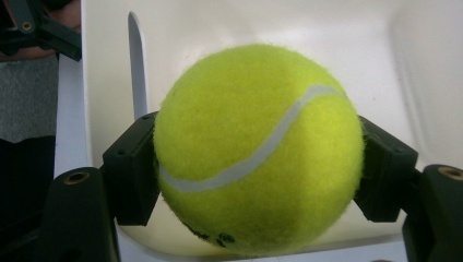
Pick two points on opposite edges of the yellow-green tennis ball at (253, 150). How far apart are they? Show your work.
Real size ≈ 5.8 cm
Edge pixels: (159, 165), (360, 135)
Size in the image = √((360 − 159)² + (165 − 135)²) = 203 px
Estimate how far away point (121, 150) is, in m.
0.073
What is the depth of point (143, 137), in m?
0.081
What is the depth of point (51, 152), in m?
0.374
